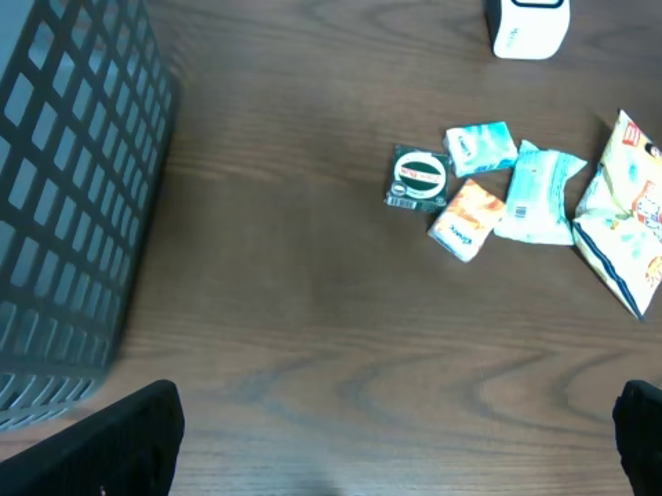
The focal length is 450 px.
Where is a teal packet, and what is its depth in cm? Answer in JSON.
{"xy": [479, 143], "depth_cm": 49.6}
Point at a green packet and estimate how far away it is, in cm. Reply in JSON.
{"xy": [417, 190], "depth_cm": 47.4}
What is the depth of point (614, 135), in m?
0.499
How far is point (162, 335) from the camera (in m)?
0.413
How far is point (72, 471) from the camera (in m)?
0.065
